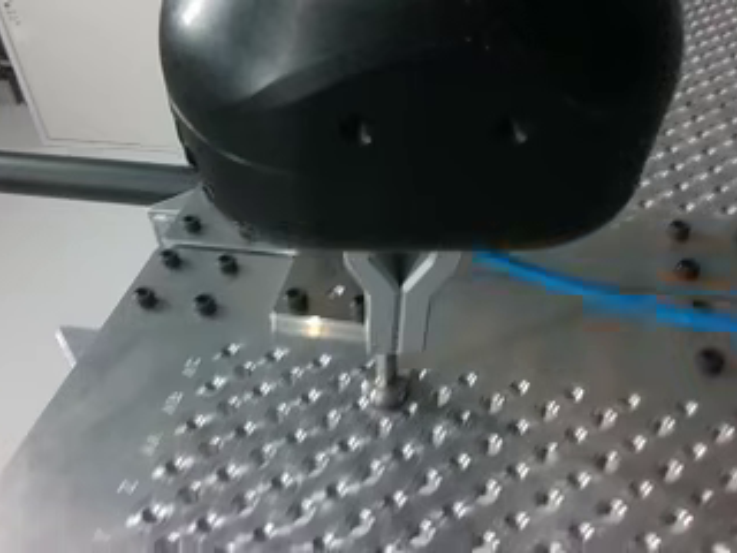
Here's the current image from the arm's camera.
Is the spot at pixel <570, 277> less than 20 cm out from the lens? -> No
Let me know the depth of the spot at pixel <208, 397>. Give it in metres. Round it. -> 0.27 m
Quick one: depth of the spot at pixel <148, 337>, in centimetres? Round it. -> 30 cm
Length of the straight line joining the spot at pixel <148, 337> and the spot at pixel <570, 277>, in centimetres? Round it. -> 19 cm
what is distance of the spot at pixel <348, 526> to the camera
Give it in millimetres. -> 229 mm
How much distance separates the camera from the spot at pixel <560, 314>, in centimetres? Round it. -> 31 cm
